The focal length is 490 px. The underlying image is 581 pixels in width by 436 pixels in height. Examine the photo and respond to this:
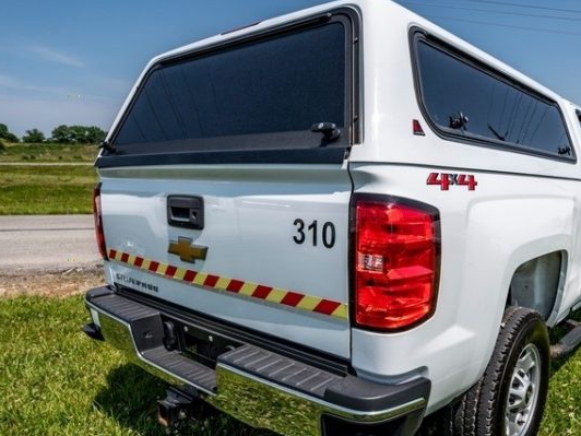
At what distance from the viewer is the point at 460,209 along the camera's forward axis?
1.84m

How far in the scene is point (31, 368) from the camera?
150 inches

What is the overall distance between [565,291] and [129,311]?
2.59 meters

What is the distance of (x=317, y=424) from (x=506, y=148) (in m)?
1.69

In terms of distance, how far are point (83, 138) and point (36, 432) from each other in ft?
246

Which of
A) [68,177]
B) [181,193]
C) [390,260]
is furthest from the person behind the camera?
[68,177]

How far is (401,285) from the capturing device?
165cm

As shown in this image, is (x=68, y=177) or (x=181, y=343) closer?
(x=181, y=343)

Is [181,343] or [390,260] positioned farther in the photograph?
[181,343]

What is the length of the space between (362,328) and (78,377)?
2697 mm

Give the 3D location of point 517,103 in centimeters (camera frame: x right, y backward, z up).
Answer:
(138, -286, 70)

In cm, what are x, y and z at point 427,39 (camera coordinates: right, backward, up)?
(61, -216, 78)

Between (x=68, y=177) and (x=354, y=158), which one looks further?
(x=68, y=177)

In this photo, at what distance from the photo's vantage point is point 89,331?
3073mm

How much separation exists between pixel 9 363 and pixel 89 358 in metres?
0.53

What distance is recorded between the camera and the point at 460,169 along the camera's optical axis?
1.95 m

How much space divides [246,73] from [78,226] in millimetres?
10110

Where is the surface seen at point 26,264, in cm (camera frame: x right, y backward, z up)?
(-364, -755, -71)

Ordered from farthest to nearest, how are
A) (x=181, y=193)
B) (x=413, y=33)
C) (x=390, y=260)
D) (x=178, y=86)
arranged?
(x=178, y=86) > (x=181, y=193) > (x=413, y=33) > (x=390, y=260)

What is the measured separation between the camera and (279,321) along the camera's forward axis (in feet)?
6.69

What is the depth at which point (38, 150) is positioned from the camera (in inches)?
2227

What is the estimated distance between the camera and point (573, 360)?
3.43 m

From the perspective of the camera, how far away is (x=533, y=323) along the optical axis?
2.28 m
